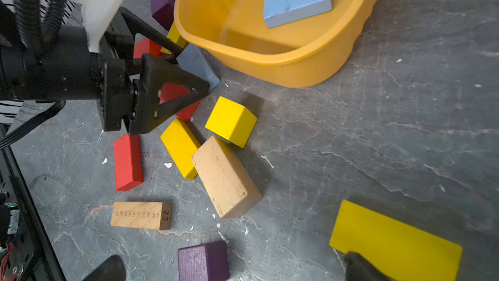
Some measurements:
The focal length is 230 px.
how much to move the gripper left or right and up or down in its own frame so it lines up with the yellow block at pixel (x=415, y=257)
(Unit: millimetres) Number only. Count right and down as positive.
101, 26
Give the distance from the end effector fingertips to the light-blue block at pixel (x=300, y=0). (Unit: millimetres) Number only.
206
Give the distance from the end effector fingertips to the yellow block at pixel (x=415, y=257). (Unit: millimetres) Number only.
107
